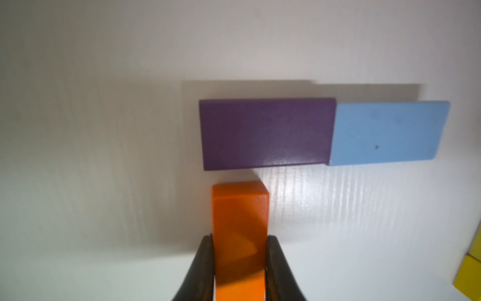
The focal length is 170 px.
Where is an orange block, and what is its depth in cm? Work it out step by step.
Position in the image: (239, 200)
Endpoints: (213, 241), (266, 241)
Span in the image = 266 − 213 = 53 px
True span ≈ 2.6 cm
Depth = focal length × true span ÷ span in the image = 170 × 2.6 ÷ 53 = 8.3 cm
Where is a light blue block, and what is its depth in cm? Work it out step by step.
Position in the image: (381, 132)
Endpoints: (389, 102), (390, 161)
Span in the image = √((390 − 389)² + (161 − 102)²) = 59 px
True span ≈ 2.8 cm
Depth = focal length × true span ÷ span in the image = 170 × 2.8 ÷ 59 = 8.1 cm
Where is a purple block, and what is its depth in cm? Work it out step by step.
Position in the image: (256, 133)
Endpoints: (201, 135), (332, 133)
Span in the image = √((332 − 201)² + (135 − 133)²) = 131 px
True span ≈ 5.8 cm
Depth = focal length × true span ÷ span in the image = 170 × 5.8 ÷ 131 = 7.5 cm
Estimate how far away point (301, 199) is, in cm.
10.0
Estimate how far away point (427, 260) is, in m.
0.12
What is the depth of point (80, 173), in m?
0.08
